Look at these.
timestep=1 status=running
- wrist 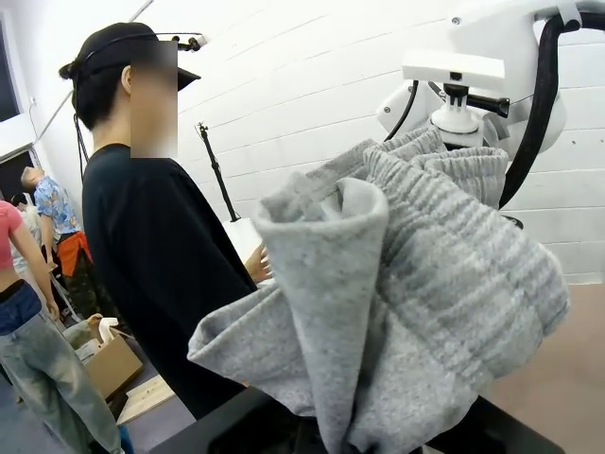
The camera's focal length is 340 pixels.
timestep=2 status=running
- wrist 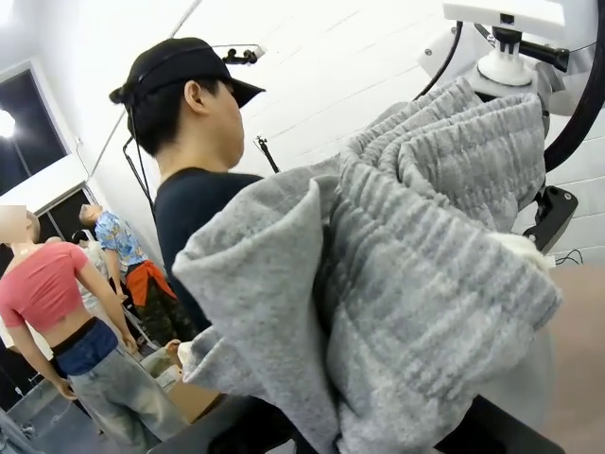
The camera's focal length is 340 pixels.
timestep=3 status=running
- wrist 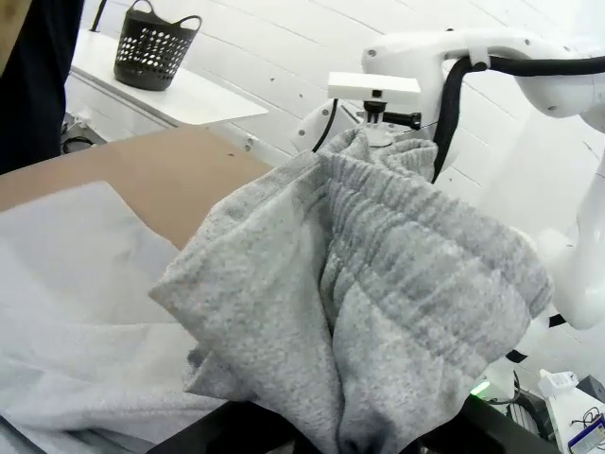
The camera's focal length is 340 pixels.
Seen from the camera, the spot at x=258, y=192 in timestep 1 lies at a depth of 2.33 m.
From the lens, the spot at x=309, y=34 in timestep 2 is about 1.71 m away.
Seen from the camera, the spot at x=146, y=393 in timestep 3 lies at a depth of 0.23 m.
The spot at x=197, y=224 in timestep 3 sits 0.45 m from the camera.
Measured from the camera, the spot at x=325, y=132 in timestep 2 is 2.01 m away.
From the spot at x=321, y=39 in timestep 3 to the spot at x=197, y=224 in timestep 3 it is 1.44 m.
